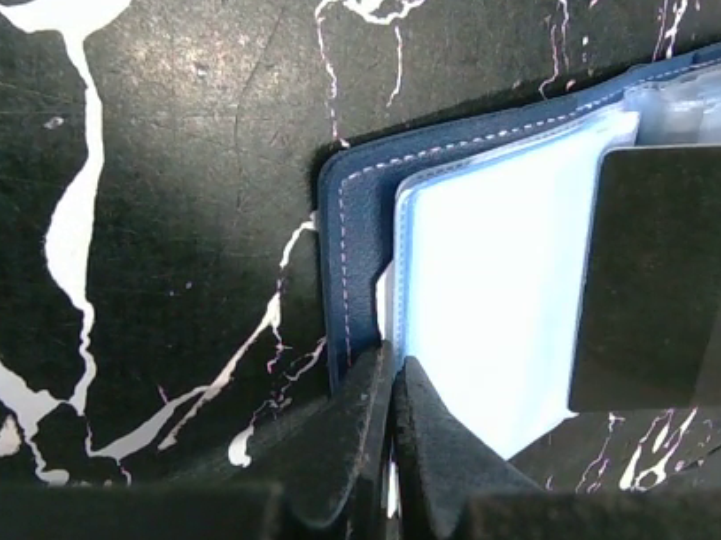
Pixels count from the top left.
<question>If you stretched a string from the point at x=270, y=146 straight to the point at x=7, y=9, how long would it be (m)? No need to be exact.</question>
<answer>about 0.04 m</answer>
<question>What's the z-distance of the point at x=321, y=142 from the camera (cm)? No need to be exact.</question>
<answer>about 12 cm</answer>
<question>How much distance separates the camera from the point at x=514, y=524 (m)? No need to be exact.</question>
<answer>about 0.03 m</answer>
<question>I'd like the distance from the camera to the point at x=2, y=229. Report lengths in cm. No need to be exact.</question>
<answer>about 10 cm</answer>
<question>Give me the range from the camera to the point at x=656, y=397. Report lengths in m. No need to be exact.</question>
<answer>about 0.19 m</answer>
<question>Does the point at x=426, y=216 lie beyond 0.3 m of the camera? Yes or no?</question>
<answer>no</answer>
